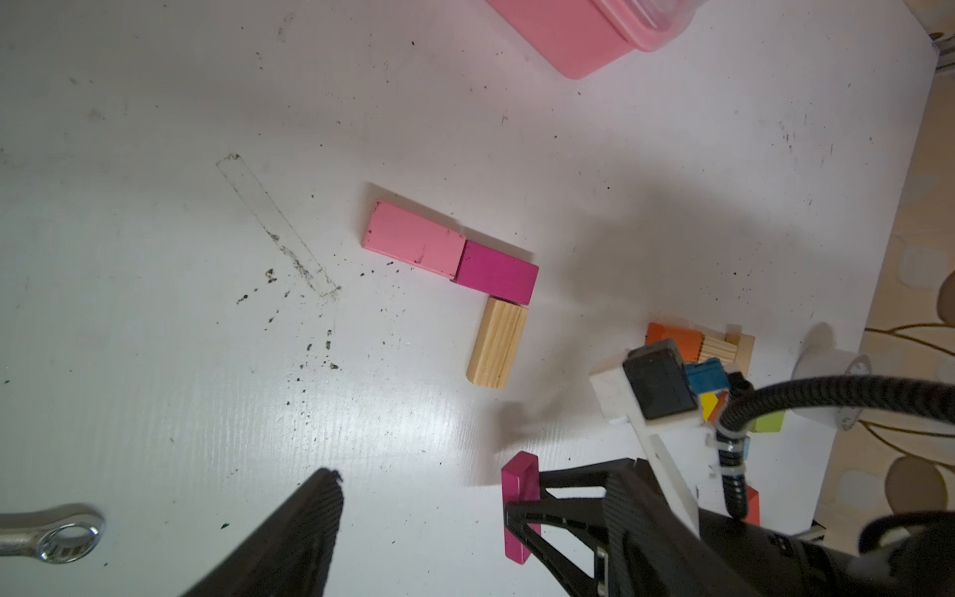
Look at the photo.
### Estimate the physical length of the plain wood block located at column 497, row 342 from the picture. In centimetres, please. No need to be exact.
6 cm.

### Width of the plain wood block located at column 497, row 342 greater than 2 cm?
Yep.

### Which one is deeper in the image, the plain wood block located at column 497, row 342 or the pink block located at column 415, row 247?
The plain wood block.

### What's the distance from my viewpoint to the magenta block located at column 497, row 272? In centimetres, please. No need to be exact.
23 cm.

